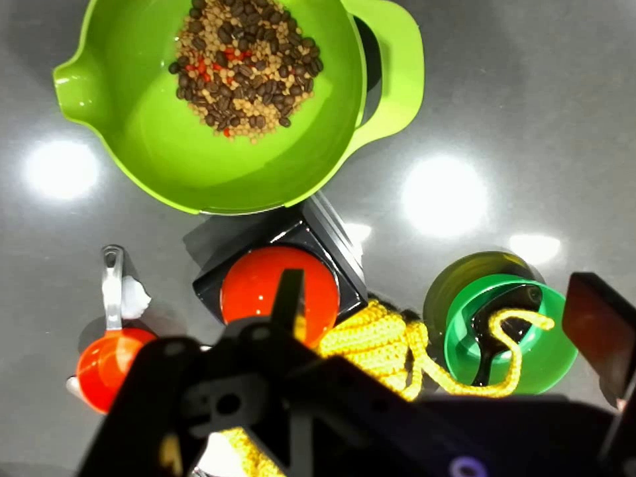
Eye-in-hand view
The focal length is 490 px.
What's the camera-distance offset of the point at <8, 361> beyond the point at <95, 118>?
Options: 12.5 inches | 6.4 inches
6.4 inches
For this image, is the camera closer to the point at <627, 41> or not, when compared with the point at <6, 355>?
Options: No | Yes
Yes
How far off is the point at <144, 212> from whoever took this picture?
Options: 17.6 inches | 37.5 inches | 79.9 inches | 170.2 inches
17.6 inches
